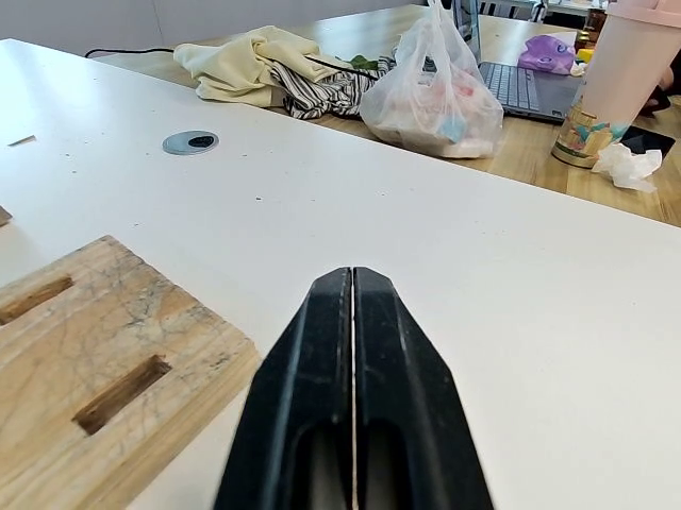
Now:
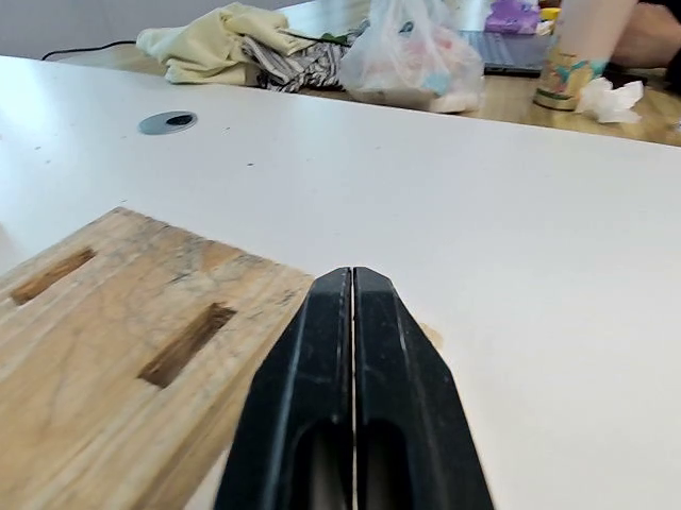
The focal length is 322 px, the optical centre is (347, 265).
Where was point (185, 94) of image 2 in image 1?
[212, 111]
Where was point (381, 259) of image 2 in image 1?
hidden
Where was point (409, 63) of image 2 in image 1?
[426, 108]
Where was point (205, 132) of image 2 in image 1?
[224, 157]
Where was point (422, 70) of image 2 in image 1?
[439, 116]
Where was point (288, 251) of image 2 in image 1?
[274, 299]
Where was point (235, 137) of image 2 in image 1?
[250, 166]
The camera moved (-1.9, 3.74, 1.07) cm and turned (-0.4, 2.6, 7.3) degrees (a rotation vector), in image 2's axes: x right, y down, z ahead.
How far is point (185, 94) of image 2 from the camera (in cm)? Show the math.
In image 1: (212, 111)
Lens distortion: small
With the camera's turn undone = (212, 111) rotated by (0.4, -2.6, -7.3) degrees = (175, 125)
Shift in y = 125 − 94 = 31 px
Pixels from centre = 125 − 265 = -140 px
Depth = (focal length × move down − pixels from centre × move ahead) ÷ shift = (322 × 3.74 − (-140) × 1.07) ÷ 31 = (1204.28 − (-149.8)) ÷ 31 = 1354.08 ÷ 31 = 43.7 cm
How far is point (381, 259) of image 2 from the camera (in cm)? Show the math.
In image 1: hidden, so can't triangulate
Depth by eye ≈ 20.0 cm
